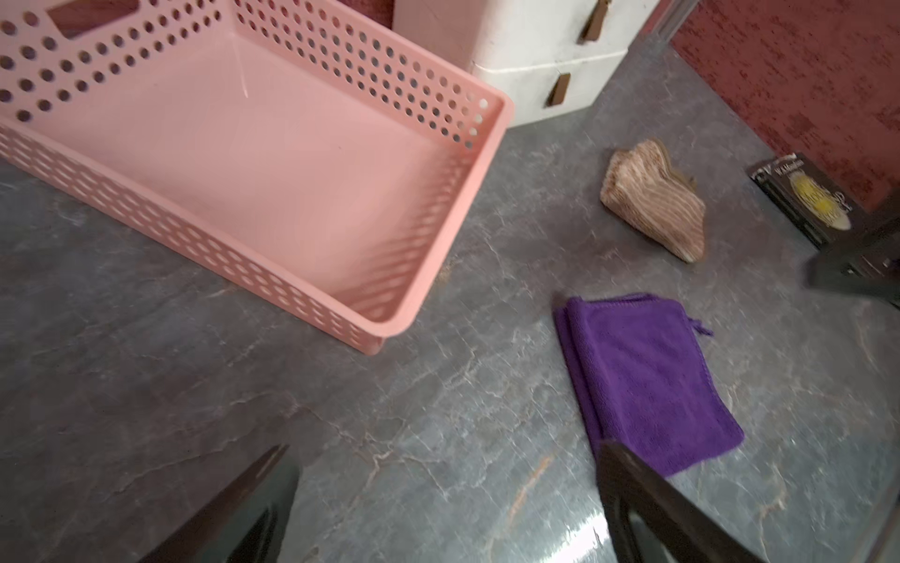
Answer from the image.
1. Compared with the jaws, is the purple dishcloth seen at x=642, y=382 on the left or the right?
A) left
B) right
B
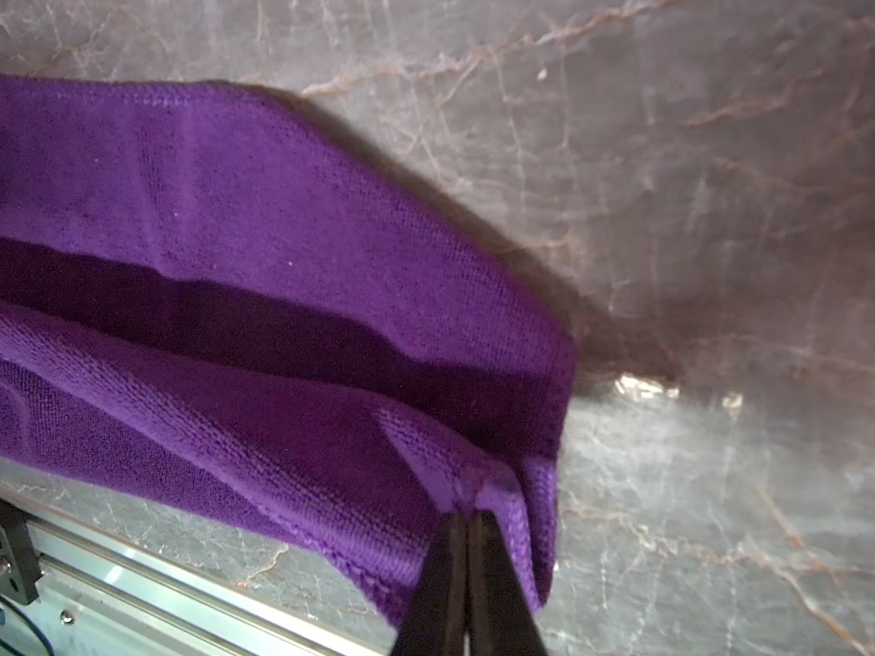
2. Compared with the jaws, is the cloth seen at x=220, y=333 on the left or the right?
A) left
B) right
A
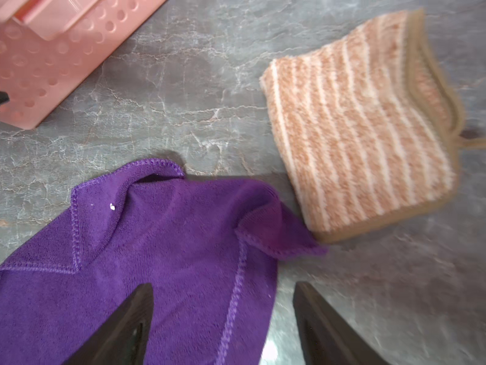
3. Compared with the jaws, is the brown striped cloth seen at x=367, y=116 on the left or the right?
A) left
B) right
B
